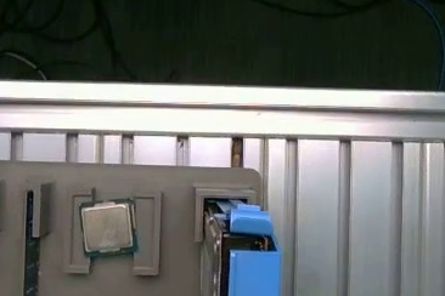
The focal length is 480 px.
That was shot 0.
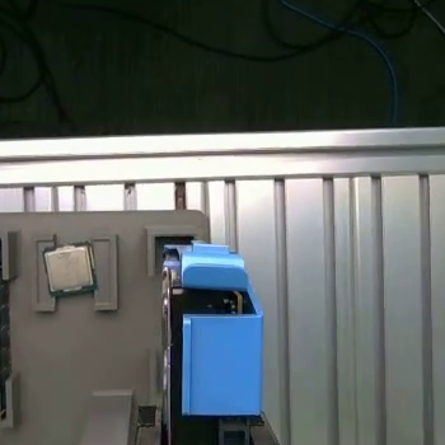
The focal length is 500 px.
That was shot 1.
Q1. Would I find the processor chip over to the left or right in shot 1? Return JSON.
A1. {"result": "left"}

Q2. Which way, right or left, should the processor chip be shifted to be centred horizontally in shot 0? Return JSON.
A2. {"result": "right"}

